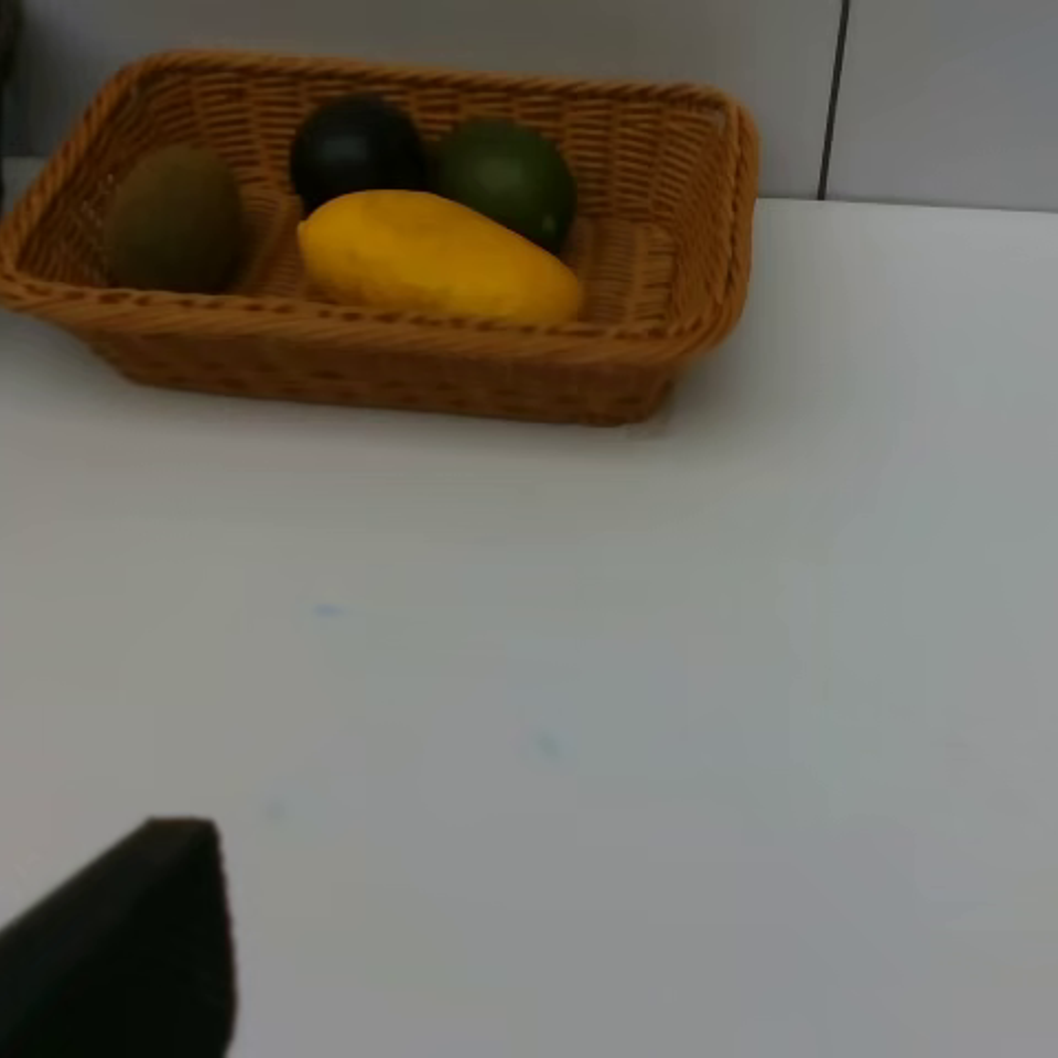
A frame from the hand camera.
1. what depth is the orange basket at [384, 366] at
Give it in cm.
53.4 centimetres
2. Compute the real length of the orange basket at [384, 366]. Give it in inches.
11.7 inches
